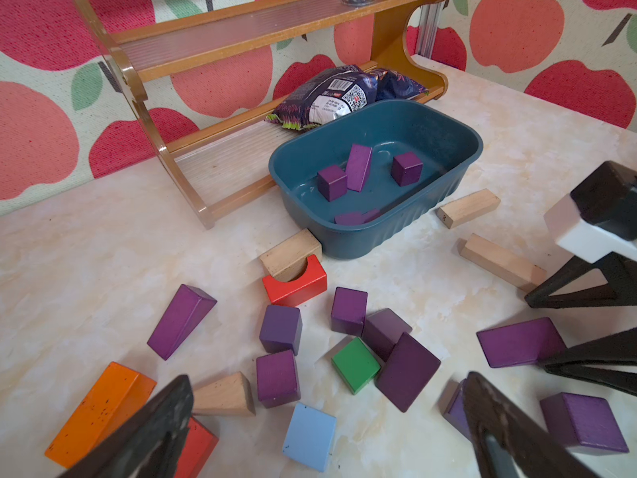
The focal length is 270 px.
Operator question: how far should I jog the arm left/right and up/down to center on the light-blue block at column 309, row 430? Tell me briefly.
Answer: Go 0.010 m to the left and 0.105 m down.
Operator check: the orange block at column 102, row 408 left or right of TCP? Tell me briefly.
Answer: My answer: left.
How far above or below the gripper's pointing line does the orange block at column 102, row 408 sit in the in-hand camera? Tell me briefly.
Answer: Move 0.106 m down.
In this wrist-cam shot, is the red arch at column 293, row 286 on the left or the right side of the fingers? Tell me briefly.
Answer: Easy: left.
What lateral offset separates the green block at column 356, row 365 from the gripper's fingertips? Tell me briefly.
Answer: Estimate: 0.027 m to the right.
